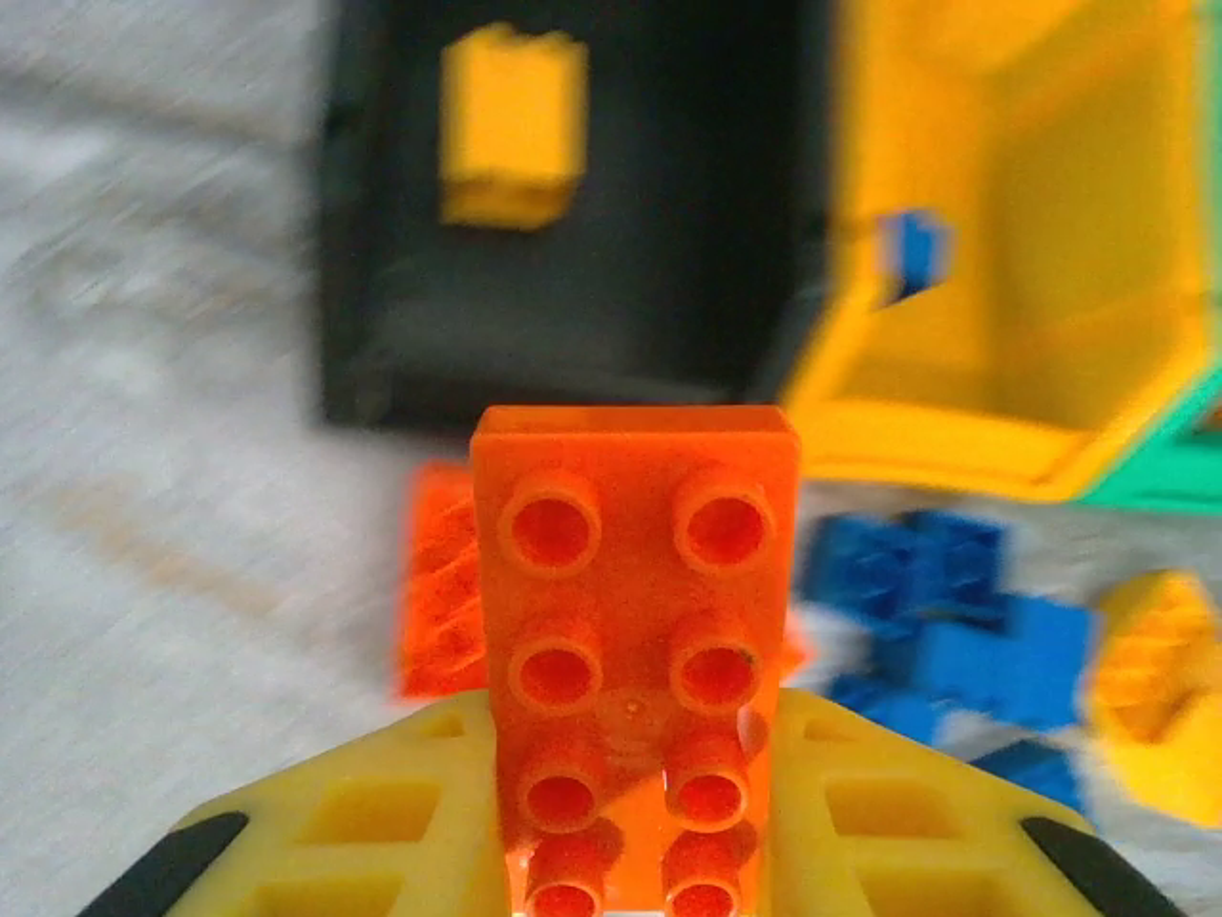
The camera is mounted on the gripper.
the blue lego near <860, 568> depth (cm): 23.9
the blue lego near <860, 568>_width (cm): 3.4
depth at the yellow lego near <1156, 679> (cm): 26.9
